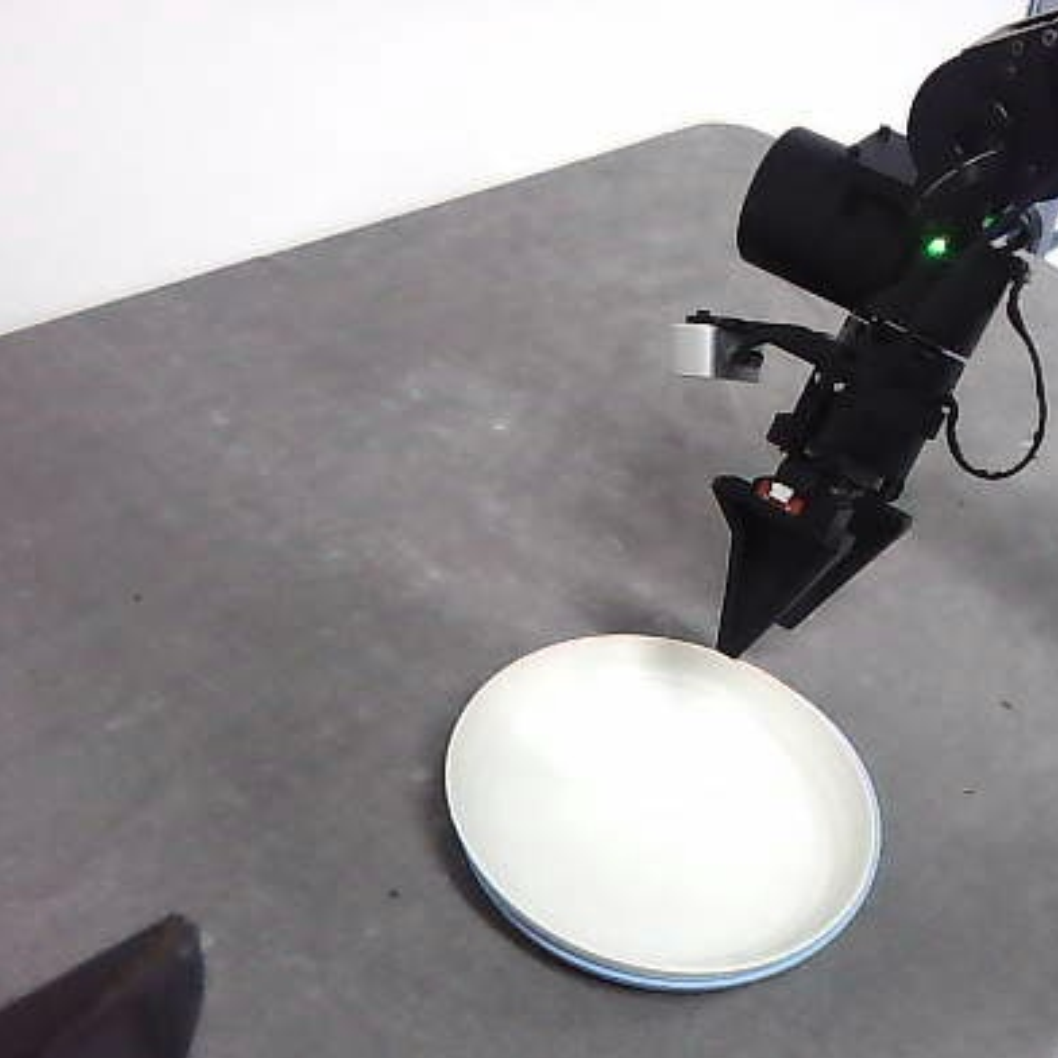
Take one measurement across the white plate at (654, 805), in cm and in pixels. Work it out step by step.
Actual size ≈ 20.7 cm
Opposite edges: (451, 732), (867, 898)
Apparent size = √((867 − 451)² + (898 − 732)²) = 448 px
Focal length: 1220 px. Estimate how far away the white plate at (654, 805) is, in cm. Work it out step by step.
Distance from the camera = focal length × actual size ÷ apparent size = 1220 × 20.7 ÷ 448 = 56.4 cm
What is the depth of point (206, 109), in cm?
85.3
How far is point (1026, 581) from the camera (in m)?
0.77
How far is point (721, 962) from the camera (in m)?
0.53
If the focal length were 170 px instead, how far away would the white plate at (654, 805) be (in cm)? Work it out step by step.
Distance from the camera = focal length × actual size ÷ apparent size = 170 × 20.7 ÷ 448 = 7.9 cm
